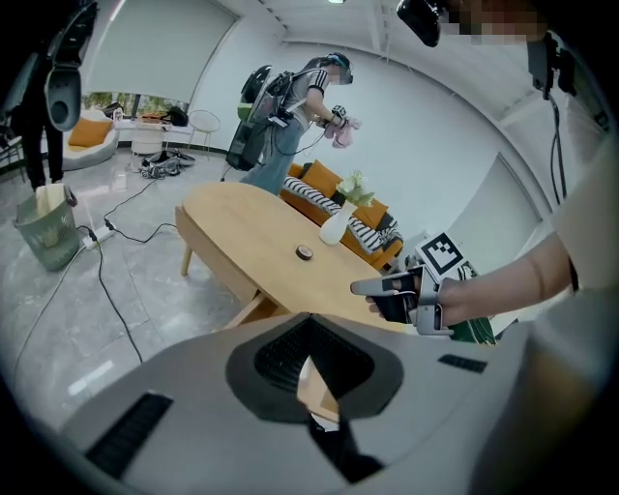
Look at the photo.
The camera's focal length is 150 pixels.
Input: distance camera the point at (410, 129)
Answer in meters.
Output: ~1.386 m
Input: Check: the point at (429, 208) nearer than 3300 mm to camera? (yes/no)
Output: Yes
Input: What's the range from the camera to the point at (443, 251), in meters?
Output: ~0.172 m
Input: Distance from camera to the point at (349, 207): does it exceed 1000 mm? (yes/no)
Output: No
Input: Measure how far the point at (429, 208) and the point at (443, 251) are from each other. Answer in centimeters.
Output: ~208.1 cm
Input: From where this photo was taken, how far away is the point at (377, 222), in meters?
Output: ~1.759 m
